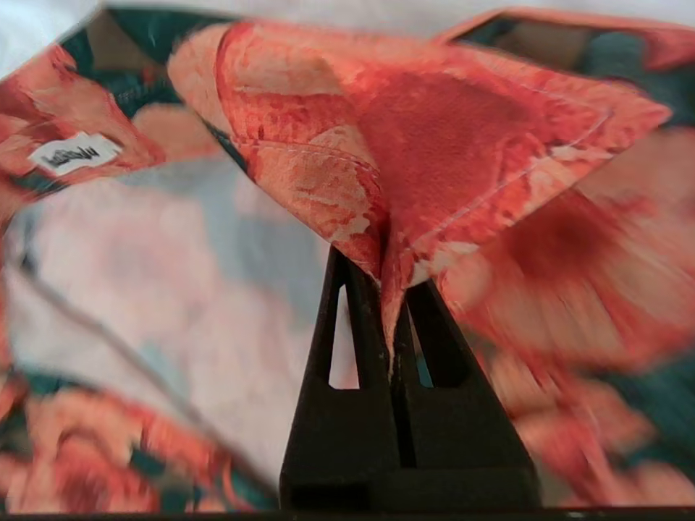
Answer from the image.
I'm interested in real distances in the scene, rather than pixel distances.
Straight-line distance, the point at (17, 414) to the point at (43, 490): 5.7 centimeters.
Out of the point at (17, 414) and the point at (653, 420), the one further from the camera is the point at (17, 414).
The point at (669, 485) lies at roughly 17.9 centimeters from the camera.
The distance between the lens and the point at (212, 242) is 22.2 centimeters.
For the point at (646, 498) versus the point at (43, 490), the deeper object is the point at (43, 490).
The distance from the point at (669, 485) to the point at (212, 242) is 21.7 centimeters.
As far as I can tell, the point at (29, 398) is 28.1 centimeters from the camera.
